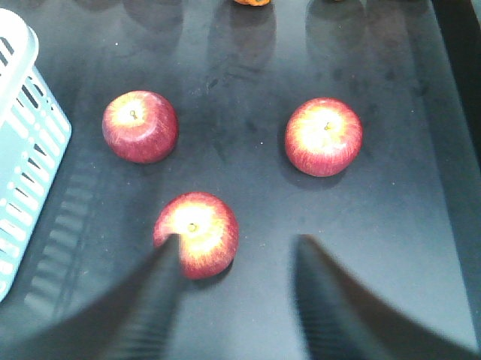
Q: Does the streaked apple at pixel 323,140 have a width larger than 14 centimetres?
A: No
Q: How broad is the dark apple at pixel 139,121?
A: Something like 7.6 centimetres.
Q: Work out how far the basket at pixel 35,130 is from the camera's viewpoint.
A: 36.9 centimetres or so.
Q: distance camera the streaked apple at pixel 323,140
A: Approximately 36.7 centimetres.
